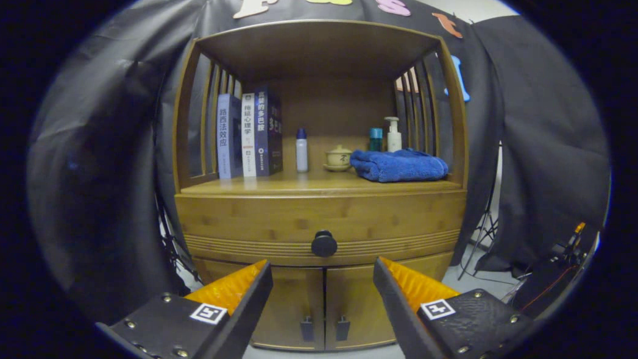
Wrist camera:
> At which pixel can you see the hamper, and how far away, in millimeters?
I don't see any hamper in this image.
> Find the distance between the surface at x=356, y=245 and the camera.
Approximately 307 millimetres
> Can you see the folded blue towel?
Yes
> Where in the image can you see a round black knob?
x=324, y=244
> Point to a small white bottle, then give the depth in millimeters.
x=301, y=150, 548 millimetres
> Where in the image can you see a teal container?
x=376, y=139
